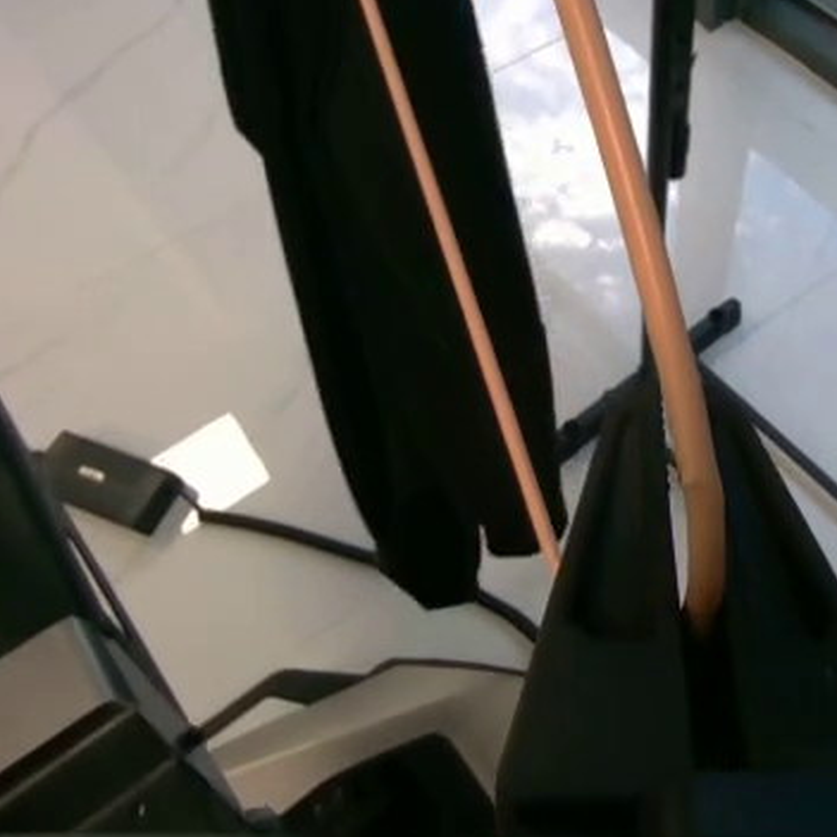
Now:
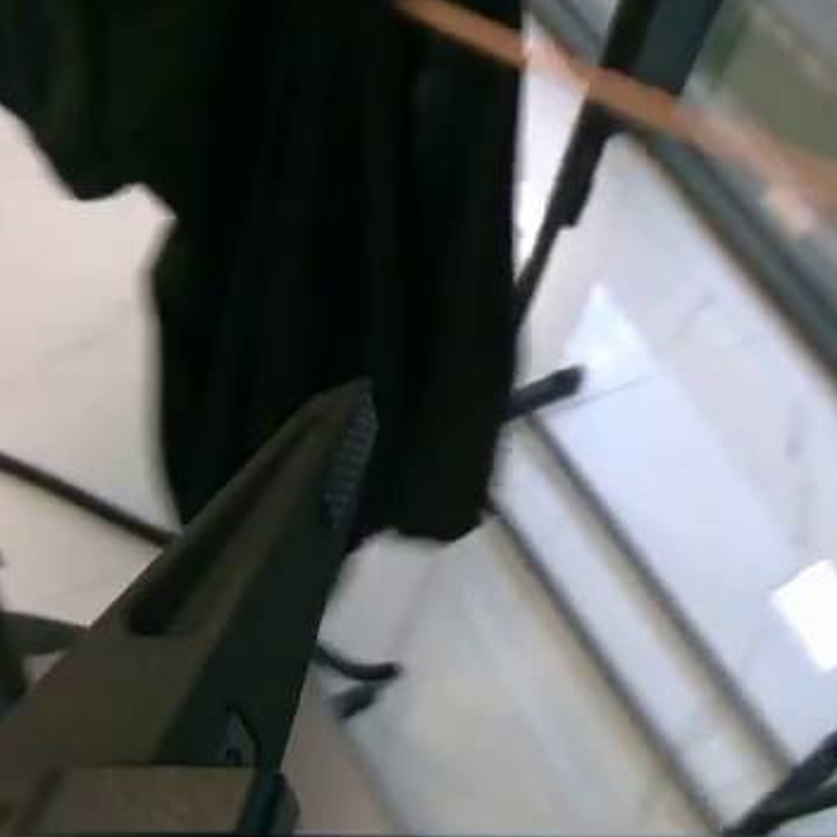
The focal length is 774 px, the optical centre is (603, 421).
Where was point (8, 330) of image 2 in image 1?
[223, 401]
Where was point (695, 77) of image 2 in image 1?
out of view
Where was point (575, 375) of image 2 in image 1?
[732, 309]
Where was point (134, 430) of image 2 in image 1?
[342, 465]
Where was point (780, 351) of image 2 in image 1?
out of view
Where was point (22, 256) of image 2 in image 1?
[216, 331]
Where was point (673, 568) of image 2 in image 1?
out of view
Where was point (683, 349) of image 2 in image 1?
out of view
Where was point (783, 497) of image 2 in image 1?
out of view
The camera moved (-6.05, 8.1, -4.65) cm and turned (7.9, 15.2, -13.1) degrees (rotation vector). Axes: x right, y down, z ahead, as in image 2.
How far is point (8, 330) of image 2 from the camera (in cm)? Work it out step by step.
In image 1: (223, 401)
Lens distortion: too large to triangulate
Estimated depth ≈ 110.8 cm
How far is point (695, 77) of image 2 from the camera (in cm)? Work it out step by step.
In image 1: out of view, so can't triangulate
Estimated depth ≈ 170.6 cm
